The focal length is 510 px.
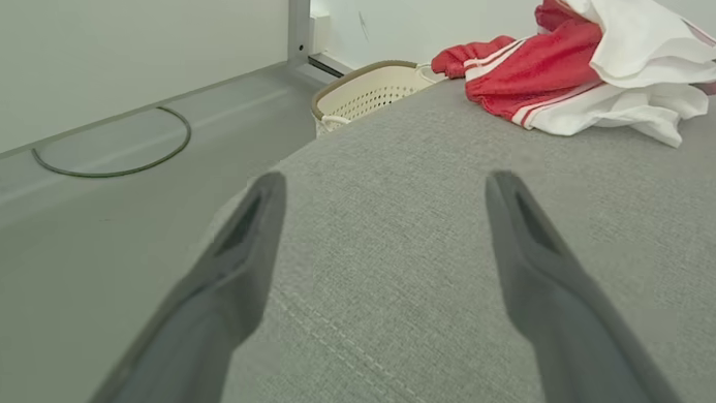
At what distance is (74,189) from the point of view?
80.3 centimetres

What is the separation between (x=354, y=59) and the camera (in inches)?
41.79

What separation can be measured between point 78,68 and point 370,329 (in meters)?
0.675

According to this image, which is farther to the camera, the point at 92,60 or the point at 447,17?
the point at 447,17

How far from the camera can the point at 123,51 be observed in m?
0.767

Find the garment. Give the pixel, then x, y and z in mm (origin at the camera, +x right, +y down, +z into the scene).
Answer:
(606, 64), at (179, -98, 348)

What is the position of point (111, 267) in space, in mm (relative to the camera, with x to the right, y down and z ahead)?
(-325, 85, 689)

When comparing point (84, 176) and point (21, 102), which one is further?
point (84, 176)

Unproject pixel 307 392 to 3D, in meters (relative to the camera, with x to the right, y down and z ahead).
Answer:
(-0.025, 0.092, 0.261)

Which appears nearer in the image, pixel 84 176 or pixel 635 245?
pixel 635 245

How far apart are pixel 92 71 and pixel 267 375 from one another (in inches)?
25.70

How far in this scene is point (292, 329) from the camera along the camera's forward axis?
0.276 m

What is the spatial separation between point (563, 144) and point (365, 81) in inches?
23.45

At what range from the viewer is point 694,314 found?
25.4 cm

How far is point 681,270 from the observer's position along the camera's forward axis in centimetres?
27.2

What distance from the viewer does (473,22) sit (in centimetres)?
83.7

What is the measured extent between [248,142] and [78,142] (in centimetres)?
28.1

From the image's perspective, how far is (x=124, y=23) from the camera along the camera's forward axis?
0.745m
